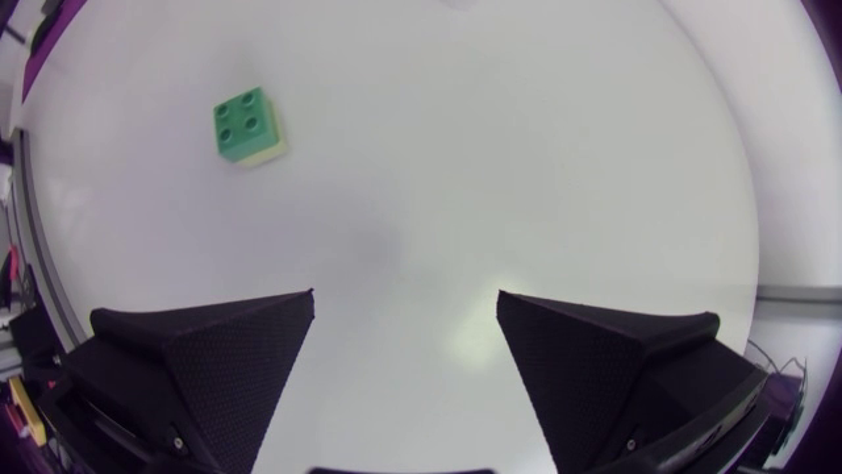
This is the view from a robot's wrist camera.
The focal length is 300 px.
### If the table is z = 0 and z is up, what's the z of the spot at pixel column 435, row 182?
0.0cm

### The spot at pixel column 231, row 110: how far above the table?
4.5cm

